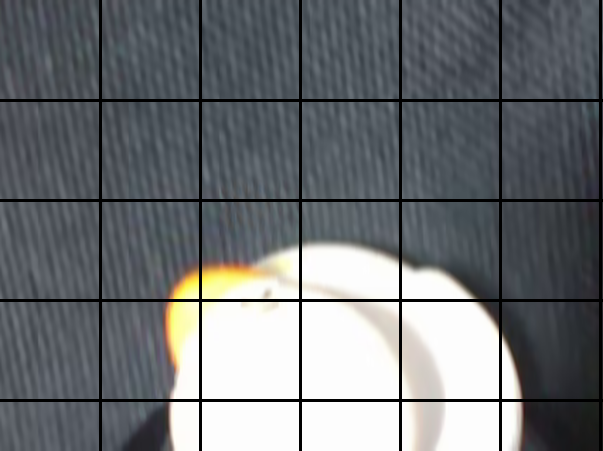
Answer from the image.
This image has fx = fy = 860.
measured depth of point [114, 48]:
11.4cm
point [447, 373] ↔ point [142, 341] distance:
4.3cm
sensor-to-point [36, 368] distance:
11.8cm
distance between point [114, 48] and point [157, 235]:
2.5cm
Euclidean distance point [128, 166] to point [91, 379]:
3.0cm
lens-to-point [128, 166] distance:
11.6cm
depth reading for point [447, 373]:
9.8cm
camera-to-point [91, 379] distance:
11.8cm
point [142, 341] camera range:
11.8cm
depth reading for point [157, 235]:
11.7cm
